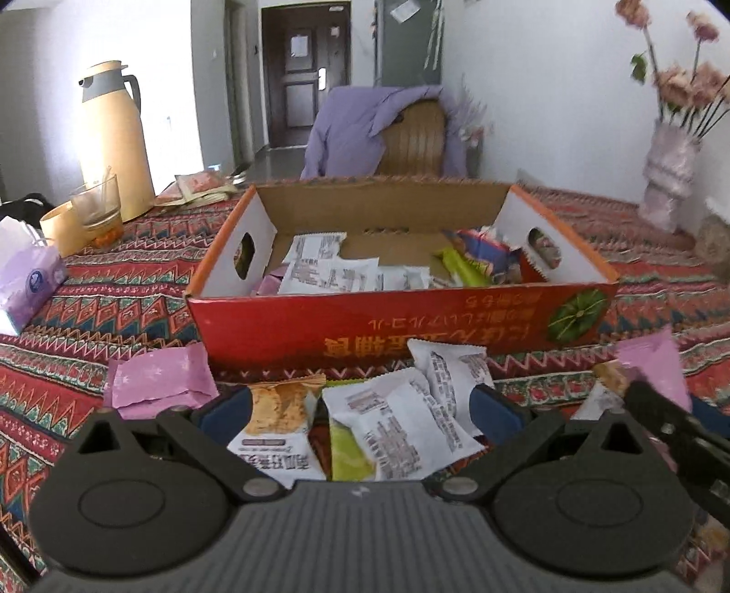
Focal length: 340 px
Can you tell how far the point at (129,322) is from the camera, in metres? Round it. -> 0.29 metres
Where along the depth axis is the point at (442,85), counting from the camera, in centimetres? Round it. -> 241 centimetres
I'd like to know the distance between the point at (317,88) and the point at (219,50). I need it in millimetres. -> 1801 millimetres
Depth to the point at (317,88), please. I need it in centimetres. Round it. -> 387 centimetres
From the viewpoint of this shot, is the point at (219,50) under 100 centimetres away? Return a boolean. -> false
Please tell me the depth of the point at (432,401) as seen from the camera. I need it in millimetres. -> 174 millimetres
